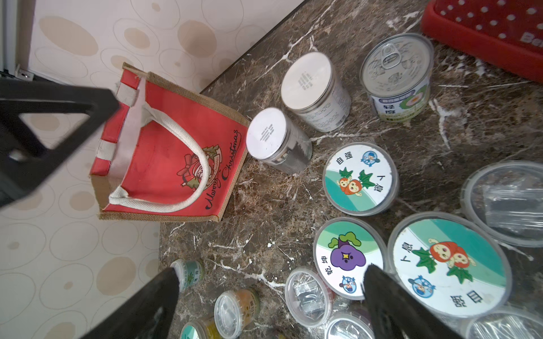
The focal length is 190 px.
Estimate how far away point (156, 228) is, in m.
0.746
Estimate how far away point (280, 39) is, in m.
0.474
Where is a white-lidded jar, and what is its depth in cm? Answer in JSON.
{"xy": [315, 97], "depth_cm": 26.6}
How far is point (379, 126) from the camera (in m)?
0.301
